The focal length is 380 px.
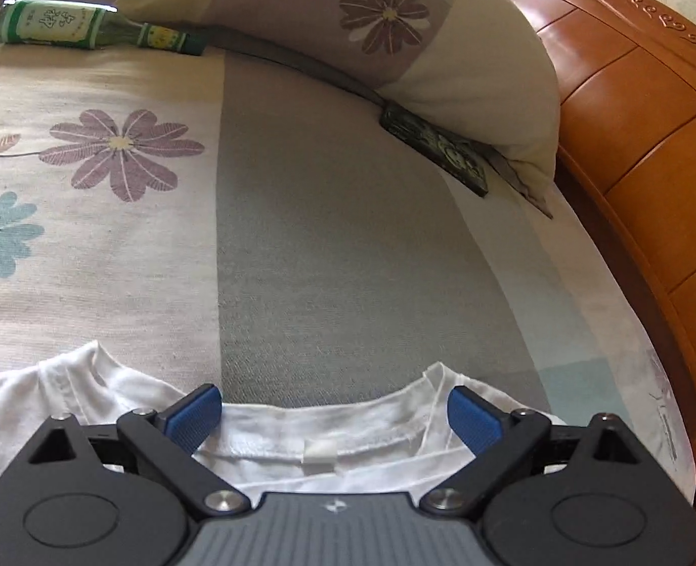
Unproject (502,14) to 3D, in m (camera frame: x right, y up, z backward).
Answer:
(0.221, 0.384, -0.401)

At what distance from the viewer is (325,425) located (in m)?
0.154

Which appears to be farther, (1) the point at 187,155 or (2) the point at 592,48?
(2) the point at 592,48

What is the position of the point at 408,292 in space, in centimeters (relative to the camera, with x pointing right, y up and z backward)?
(4.0, -0.6, -24.2)

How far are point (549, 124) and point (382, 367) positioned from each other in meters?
0.501

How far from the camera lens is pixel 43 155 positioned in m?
0.163

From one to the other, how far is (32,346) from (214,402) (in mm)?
83

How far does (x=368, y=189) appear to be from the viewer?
0.297 metres

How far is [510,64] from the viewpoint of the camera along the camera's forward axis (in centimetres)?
42.1

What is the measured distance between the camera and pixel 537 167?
0.512 metres

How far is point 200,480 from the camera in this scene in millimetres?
64

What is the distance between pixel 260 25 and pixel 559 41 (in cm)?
91.2

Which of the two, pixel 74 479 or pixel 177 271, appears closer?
pixel 74 479

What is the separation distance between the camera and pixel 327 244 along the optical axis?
0.233m

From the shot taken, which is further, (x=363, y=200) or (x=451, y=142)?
(x=451, y=142)

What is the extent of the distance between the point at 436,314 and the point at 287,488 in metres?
0.154

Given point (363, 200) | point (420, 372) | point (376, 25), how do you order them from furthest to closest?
point (376, 25)
point (363, 200)
point (420, 372)

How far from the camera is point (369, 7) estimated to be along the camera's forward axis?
33.6cm

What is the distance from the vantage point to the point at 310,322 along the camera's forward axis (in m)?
0.189

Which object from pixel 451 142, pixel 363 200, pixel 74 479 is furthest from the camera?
pixel 451 142

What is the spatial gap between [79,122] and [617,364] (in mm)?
576

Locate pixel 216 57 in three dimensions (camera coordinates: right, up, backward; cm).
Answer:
(-13.3, 23.5, -32.3)

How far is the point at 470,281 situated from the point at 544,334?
0.307ft
